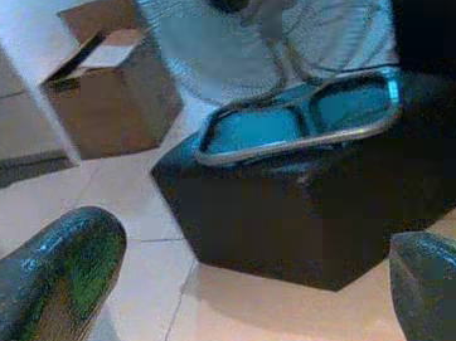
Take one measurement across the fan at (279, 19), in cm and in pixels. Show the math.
True size ≈ 37.6 cm
Edge pixels: (153, 34), (377, 9)
Size in the image = sqrt((377 - 153)^2 + (34 - 9)^2) = 225 px
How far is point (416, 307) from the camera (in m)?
0.093
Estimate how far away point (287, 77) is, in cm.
95.8
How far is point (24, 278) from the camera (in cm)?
7.3
